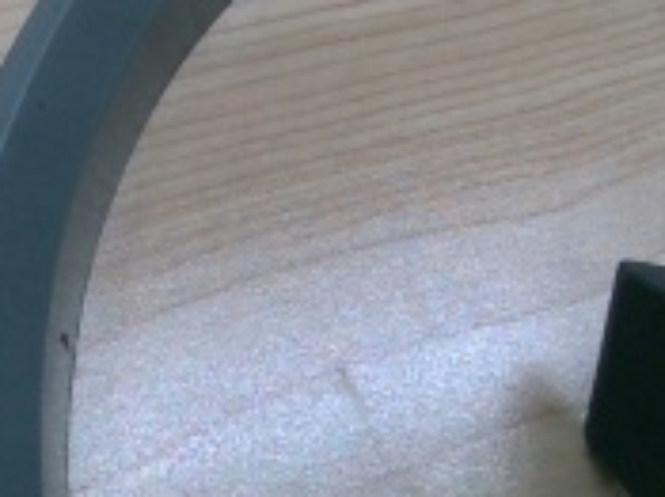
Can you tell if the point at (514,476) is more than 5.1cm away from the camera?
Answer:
Yep.
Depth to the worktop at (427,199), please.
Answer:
It's about 12.1cm away.
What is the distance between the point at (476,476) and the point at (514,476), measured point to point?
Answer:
Best guess: 0.5cm.
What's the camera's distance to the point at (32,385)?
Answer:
7.5cm.
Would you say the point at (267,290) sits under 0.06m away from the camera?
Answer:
Nope.
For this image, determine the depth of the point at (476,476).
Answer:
It's about 10.3cm away.
